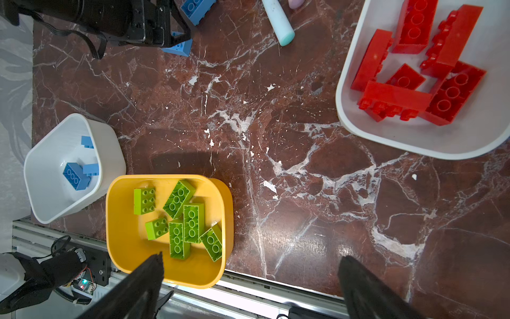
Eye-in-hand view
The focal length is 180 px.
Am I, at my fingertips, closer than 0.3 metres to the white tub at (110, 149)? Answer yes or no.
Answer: No.
